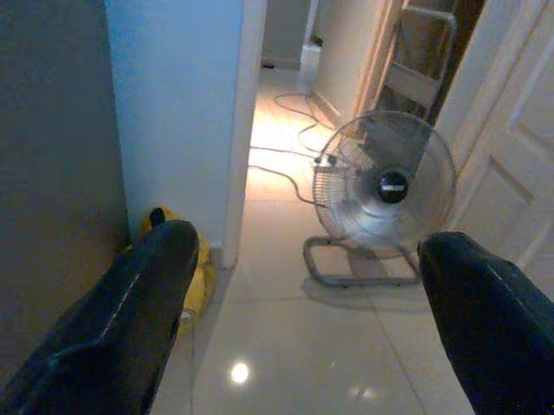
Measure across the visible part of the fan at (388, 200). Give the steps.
Real span ~ 45.3 cm
Opposite edges: (313, 191), (450, 209)
Span in pixels = sqrt((450 - 313)**2 + (209 - 191)**2) = 138 px
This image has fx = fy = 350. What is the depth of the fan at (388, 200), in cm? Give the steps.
Distance from the camera = focal length * real span / span in pixels = 350 * 45.3 / 138 = 114.9 cm
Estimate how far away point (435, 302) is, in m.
0.093
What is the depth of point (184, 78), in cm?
81.8
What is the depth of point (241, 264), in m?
1.172
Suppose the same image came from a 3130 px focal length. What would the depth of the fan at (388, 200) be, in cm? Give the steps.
Distance from the camera = focal length * real span / span in pixels = 3130 * 45.3 / 138 = 1027.5 cm
